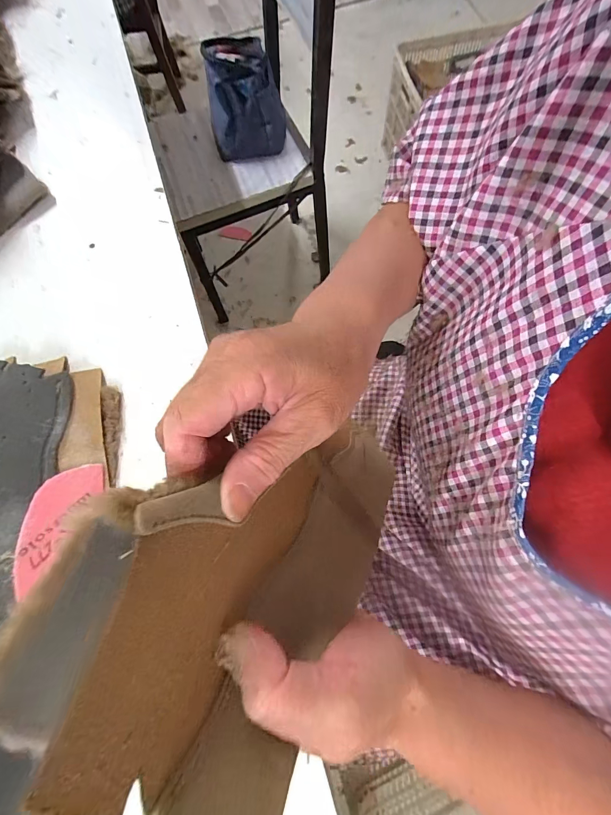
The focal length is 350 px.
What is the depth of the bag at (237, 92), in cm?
84.6
